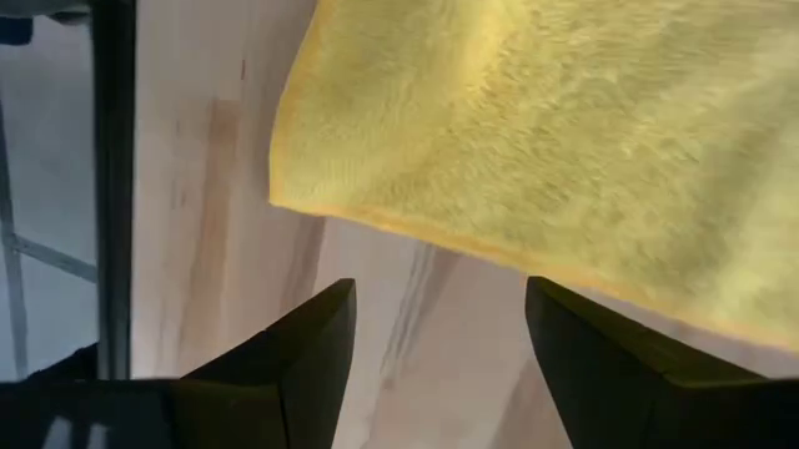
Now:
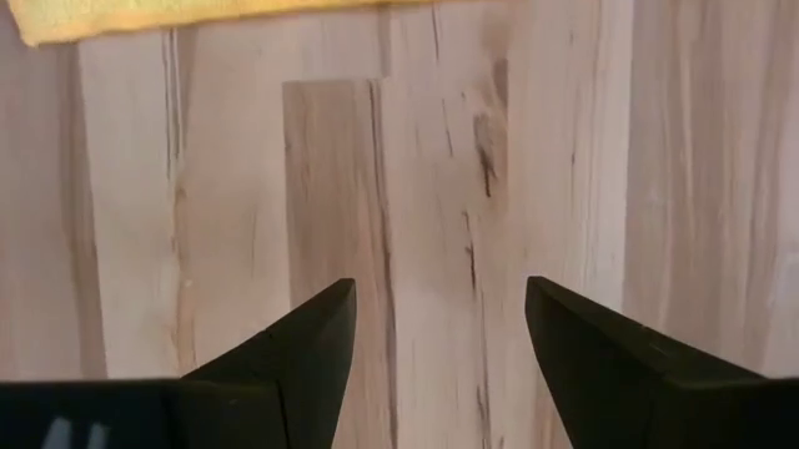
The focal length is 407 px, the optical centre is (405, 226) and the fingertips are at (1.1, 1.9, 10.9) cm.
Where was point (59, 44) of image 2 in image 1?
[306, 213]
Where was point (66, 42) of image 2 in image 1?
[314, 214]
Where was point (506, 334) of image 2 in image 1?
out of view
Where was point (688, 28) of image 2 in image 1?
out of view
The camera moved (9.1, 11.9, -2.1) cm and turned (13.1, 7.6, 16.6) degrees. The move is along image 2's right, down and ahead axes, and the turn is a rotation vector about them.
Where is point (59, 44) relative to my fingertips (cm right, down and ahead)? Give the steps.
Same point in image 1: (306, 213)
Lens distortion: small
Corrected for the turn = (306, 213) rotated by (-13.1, -7.6, -16.6) degrees = (258, 347)
Disparity in y = 347 - 44 = 303 px
Pixels from centre = 347 - 226 = 121 px
Depth = (focal length * move down - pixels from centre * move ahead) / disparity = (407 * 11.9 - 121 * (-2.1)) / 303 = (4843.3 - (-254.1)) / 303 = 5097.4 / 303 = 16.8 cm
Right of the camera: about -14.5 cm
Down from the camera: about -7.7 cm
Offset = (right, down, depth) - fingertips = (-14.5, -7.7, 16.8) - (1.1, 1.9, 10.9) = (-15.6, -9.6, 5.9) cm
Between the fingers? no
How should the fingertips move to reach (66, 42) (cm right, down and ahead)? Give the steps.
Same point in image 1: (314, 214)
Lens distortion: small
Corrected for the turn = (314, 214) rotated by (-13.1, -7.6, -16.6) degrees = (267, 345)
Disparity in y = 345 - 42 = 303 px
Pixels from centre = 345 - 226 = 119 px
Depth = (focal length * move down - pixels from centre * move ahead) / disparity = (407 * 11.9 - 119 * (-2.1)) / 303 = (4843.3 - (-249.9)) / 303 = 5093.2 / 303 = 16.8 cm
Right of the camera: about -14.2 cm
Down from the camera: about -7.7 cm
Offset = (right, down, depth) - fingertips = (-14.2, -7.7, 16.8) - (1.1, 1.9, 10.9) = (-15.3, -9.6, 5.9) cm
Between the fingers? no
